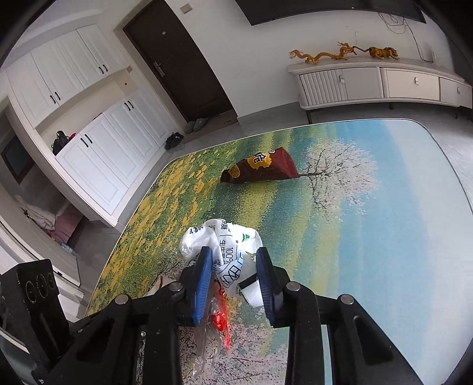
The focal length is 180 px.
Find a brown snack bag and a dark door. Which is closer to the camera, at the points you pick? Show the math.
Brown snack bag: at (260, 169), depth: about 21.8 cm
Dark door: at (177, 59), depth: about 162.3 cm
Comparison: 21.8 < 162.3
Answer: brown snack bag
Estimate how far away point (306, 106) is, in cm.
103.7
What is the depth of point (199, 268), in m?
0.09
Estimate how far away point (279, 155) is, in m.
0.21
